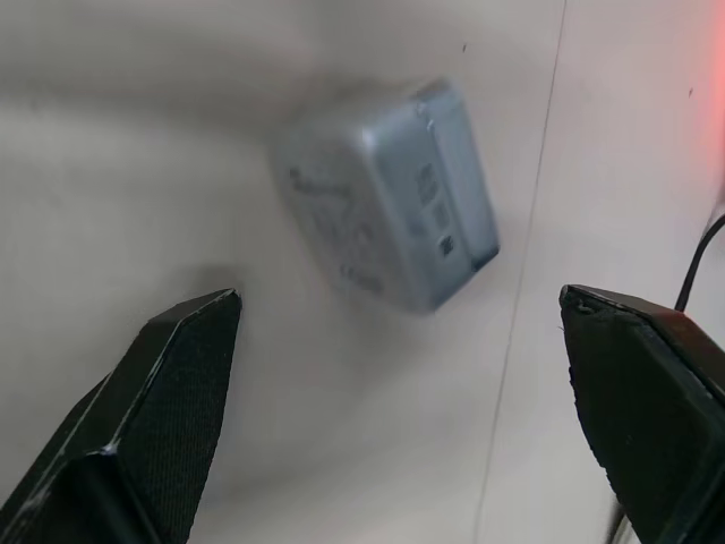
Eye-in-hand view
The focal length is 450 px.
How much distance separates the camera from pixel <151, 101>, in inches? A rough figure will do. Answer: 3
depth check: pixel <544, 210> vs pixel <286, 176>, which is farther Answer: pixel <544, 210>
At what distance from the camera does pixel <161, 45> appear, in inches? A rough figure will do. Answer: 3
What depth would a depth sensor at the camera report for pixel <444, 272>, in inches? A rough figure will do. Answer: 4
